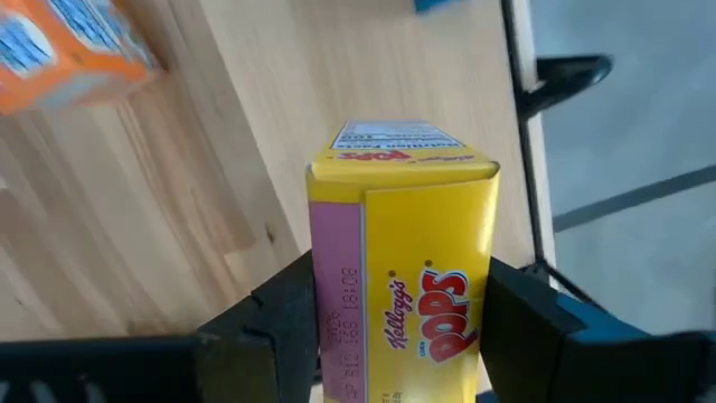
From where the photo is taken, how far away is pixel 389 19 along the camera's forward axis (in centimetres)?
25.2

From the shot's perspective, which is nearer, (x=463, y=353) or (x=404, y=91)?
(x=463, y=353)

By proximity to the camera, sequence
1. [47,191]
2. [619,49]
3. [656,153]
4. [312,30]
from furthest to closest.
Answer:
[656,153] → [619,49] → [47,191] → [312,30]

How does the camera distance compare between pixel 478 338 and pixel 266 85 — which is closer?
pixel 478 338

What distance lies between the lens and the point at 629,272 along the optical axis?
150.3 centimetres

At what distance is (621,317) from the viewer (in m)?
1.580

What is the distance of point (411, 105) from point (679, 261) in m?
1.830

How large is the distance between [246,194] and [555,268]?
288 mm

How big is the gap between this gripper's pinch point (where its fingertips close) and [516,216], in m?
0.244

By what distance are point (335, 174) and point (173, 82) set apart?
265 millimetres

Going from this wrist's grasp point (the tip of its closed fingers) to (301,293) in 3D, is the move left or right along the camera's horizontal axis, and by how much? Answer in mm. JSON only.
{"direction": "left", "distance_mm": 24}

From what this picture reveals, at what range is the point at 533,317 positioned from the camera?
68 millimetres

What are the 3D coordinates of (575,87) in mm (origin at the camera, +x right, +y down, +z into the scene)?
(165, -90, 284)

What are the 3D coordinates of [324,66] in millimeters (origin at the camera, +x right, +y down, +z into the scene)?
(-29, -96, 257)

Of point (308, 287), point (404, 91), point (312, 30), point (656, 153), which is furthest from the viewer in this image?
point (656, 153)

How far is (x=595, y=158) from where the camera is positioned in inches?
51.28

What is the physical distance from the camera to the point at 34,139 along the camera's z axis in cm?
28.4

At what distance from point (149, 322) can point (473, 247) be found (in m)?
0.369

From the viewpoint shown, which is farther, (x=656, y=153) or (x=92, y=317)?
(x=656, y=153)

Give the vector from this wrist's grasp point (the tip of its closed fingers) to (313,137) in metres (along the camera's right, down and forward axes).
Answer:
(-0.049, -0.067, 0.163)

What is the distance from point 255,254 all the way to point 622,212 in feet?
5.003

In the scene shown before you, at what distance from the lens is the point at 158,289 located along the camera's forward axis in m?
0.340

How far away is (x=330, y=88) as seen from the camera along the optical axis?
263mm

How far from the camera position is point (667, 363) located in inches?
1.63

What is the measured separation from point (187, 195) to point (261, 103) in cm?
11.8

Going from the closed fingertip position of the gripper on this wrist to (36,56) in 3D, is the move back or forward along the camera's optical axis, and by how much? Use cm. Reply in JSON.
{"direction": "forward", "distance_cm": 5.5}

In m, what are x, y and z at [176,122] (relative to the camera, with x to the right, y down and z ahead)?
(-0.155, -0.065, 0.295)
